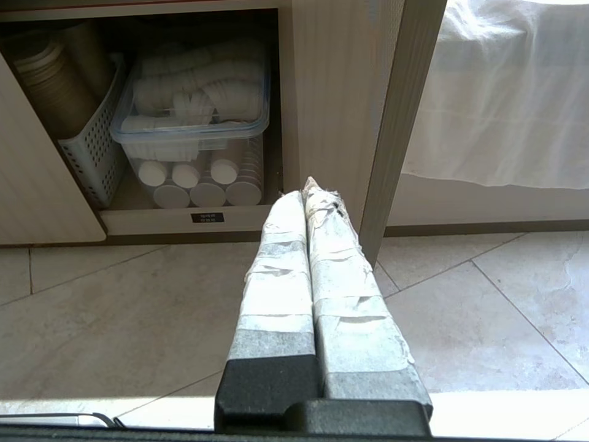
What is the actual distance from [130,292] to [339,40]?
0.649 m

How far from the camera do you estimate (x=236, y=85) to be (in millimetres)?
829

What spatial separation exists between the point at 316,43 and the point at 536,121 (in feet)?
1.278

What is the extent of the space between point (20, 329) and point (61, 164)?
0.369 m

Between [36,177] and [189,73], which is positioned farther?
[189,73]

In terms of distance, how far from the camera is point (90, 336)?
76.7cm

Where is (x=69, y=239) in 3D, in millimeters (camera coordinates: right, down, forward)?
(-507, 42, 853)

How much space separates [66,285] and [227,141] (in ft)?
1.638

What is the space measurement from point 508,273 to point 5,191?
1048mm

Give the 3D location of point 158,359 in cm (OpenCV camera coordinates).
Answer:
(-26.3, 26.7, 74.0)

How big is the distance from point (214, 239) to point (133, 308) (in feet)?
0.773

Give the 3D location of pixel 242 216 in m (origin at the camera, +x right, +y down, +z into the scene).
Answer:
(-0.115, -0.010, 0.854)

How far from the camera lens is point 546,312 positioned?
2.651 ft

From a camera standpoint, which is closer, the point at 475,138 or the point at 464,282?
the point at 475,138

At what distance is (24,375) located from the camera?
713 mm

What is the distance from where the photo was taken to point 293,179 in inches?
30.44

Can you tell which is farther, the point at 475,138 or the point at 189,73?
the point at 189,73

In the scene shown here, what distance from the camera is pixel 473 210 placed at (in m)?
0.880

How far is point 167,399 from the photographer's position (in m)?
0.693

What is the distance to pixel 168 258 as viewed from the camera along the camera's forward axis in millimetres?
897

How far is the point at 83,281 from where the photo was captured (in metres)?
0.851
